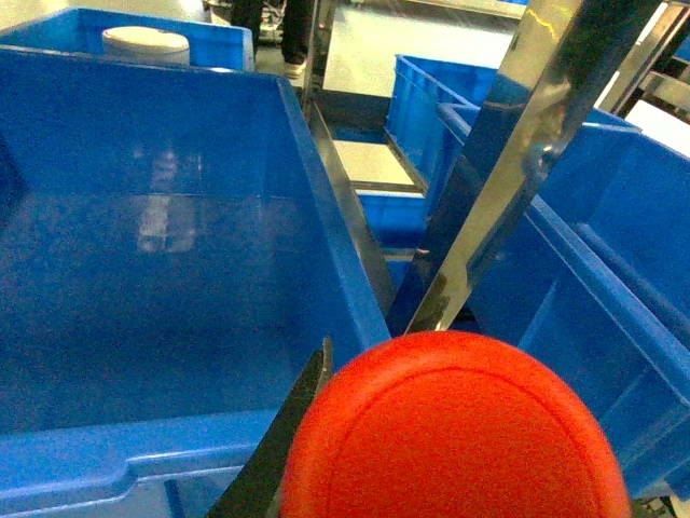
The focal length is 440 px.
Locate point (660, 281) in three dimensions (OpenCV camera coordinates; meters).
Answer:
(0.443, 0.016, 0.625)

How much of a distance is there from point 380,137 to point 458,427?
3.343 feet

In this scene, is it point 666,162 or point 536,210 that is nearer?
point 536,210

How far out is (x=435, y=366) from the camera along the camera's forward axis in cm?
7.1

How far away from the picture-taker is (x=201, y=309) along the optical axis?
453 mm

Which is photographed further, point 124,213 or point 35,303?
point 124,213

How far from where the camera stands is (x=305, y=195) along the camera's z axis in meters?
0.356

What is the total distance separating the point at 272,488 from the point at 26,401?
38.5 centimetres

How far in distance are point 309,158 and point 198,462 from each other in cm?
27.3

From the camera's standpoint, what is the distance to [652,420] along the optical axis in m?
0.279

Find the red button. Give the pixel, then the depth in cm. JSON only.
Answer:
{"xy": [454, 432], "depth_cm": 6.9}

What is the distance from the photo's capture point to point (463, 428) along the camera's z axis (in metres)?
0.070

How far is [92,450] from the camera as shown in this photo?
0.154 metres

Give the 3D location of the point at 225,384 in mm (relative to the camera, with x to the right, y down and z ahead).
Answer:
(-114, 103, 393)

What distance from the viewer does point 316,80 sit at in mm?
942

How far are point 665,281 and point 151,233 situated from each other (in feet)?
2.281

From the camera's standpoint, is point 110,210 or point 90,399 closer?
point 90,399

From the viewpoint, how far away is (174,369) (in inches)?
15.56
